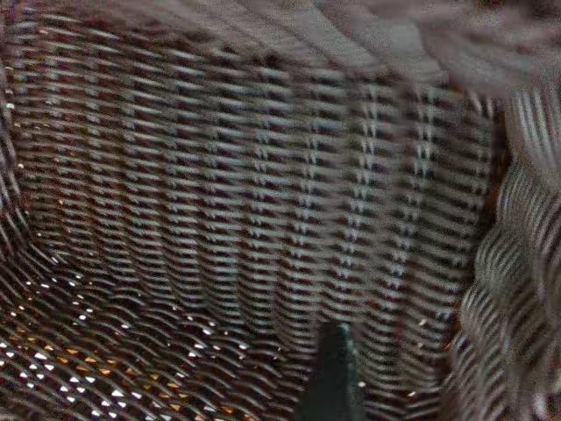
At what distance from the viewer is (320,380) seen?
10.0cm
